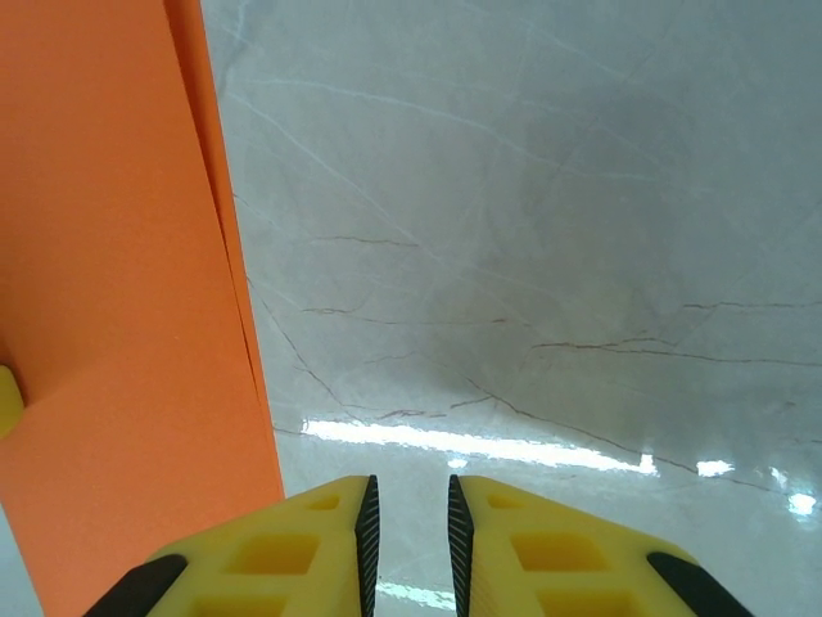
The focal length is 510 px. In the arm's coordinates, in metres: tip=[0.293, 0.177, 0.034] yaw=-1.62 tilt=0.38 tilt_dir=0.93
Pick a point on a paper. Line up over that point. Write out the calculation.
Paper: pixel (114, 320)
Going straight down, the gripper lands at: (446, 437)
Error right in the image ≈ -0.092 m
Error up in the image ≈ 0.021 m
Image right, in the arm's axes = (cos(yaw), sin(yaw)) = (cos(-1.62), sin(-1.62)) = (-0.049, -0.999)
Image up, in the arm's axes = (-sin(yaw), cos(yaw)) = (0.999, -0.049)
Move = error right * image right + error up * image up = -0.092 * (-0.049, -0.999) + 0.021 * (0.999, -0.049) = (0.025, 0.091) m
New position = tip + move = (0.293, 0.177) + (0.025, 0.091) = (0.318, 0.268) m
Distance to move = sqrt(0.025^2 + 0.091^2) = 0.094 m
Lined up before the move (within 0.02 m)? 0.094 >= 0.02, so no
